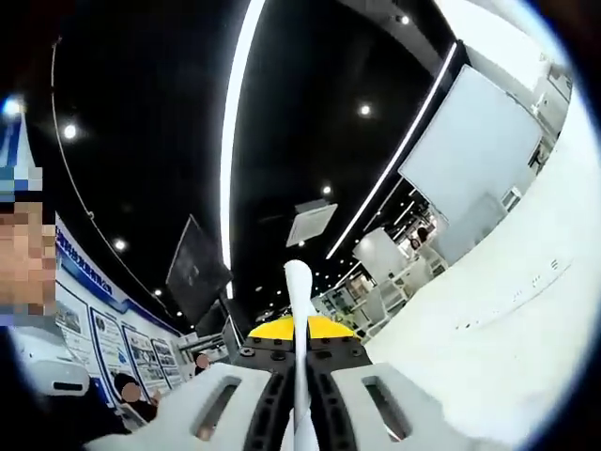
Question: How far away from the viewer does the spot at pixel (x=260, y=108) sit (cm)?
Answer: Approximately 196.1 cm.

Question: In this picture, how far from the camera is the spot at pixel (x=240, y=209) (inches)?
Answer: That's 115.8 in.

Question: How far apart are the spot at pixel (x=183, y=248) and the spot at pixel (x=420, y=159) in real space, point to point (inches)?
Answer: Just about 54.5 in.

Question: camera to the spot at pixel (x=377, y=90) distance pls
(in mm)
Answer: Looks like 2407 mm.

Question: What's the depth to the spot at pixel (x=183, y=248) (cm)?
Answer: 86.5 cm from the camera.

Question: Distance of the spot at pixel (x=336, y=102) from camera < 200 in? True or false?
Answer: True

